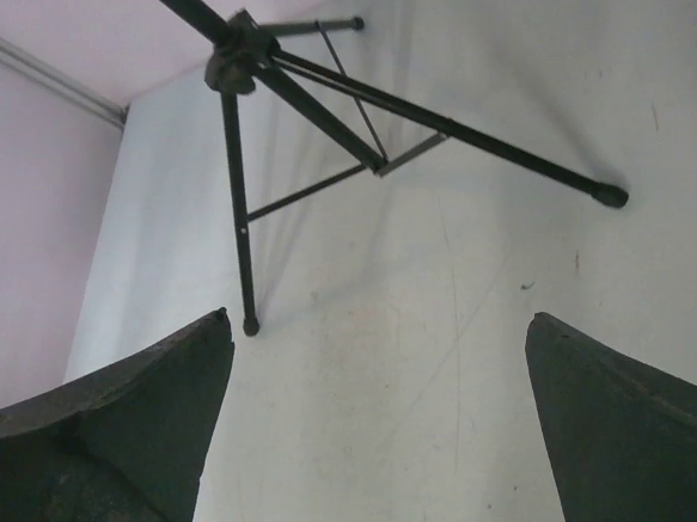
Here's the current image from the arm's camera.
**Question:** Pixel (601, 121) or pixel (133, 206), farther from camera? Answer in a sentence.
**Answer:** Pixel (133, 206), it's more distant.

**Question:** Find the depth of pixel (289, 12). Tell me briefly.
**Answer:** Maybe 76.2 centimetres.

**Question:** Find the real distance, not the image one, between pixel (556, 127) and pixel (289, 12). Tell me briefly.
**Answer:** 47.2 centimetres or so.

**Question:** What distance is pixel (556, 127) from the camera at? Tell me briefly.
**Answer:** 46.7 centimetres or so.

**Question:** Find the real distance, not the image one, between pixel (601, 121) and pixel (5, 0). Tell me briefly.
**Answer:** Approximately 85.7 centimetres.

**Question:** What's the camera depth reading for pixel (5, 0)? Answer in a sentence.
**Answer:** The camera is 79.7 centimetres from pixel (5, 0).

